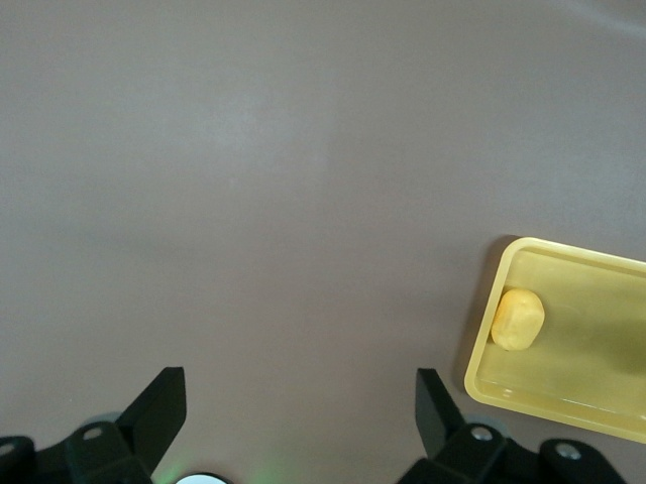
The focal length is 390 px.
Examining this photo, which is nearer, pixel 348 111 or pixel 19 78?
pixel 348 111

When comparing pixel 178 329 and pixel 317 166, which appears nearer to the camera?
pixel 317 166

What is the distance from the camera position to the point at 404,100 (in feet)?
1.854

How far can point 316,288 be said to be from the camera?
627 mm

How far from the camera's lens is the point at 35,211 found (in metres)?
0.669

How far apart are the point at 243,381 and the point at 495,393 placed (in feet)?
1.345

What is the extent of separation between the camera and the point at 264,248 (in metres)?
0.626

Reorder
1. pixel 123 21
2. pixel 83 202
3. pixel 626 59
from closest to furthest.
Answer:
pixel 626 59, pixel 123 21, pixel 83 202

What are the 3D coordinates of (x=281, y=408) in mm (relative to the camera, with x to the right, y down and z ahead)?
(-77, 279, 668)

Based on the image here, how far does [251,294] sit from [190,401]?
0.767ft

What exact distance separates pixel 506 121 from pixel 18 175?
31.14 inches

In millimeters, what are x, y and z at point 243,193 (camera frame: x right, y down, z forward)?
(-130, -84, 616)

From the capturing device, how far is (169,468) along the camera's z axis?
71.8 cm

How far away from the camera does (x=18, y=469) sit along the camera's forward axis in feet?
0.311

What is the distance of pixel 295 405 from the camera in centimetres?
66.4

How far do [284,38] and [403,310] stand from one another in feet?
1.467

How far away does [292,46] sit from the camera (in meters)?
0.572

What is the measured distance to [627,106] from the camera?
1.742ft

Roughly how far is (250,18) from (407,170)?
1.058 ft

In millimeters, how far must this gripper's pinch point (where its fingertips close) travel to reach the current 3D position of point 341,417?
544

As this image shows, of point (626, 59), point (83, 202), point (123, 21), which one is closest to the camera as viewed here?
point (626, 59)

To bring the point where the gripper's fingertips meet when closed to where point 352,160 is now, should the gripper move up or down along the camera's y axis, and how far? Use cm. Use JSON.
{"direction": "up", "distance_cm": 19.1}

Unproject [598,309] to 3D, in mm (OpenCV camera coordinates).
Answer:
(407, 94, 581)

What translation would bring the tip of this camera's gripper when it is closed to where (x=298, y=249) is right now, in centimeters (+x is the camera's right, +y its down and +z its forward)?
(-3.4, -5.7, 45.5)

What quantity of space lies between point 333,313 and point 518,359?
11.73 inches

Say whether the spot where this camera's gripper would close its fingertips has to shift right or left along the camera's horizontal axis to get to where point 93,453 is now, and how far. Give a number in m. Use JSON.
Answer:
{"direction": "left", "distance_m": 0.049}
